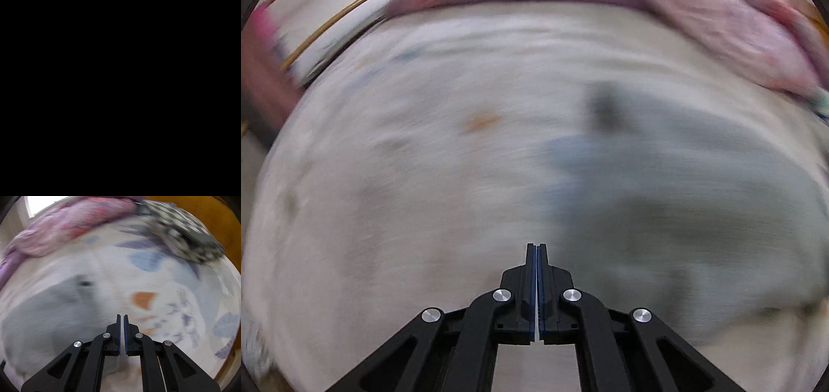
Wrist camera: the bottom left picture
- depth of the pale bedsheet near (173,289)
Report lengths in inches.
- 7.6 in
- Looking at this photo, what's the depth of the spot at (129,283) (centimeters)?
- 20.4 cm
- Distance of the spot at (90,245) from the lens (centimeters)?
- 28.7 cm
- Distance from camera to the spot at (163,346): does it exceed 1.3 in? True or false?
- true
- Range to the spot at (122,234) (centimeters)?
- 32.1 cm
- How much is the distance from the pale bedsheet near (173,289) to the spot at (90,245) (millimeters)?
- 302 mm
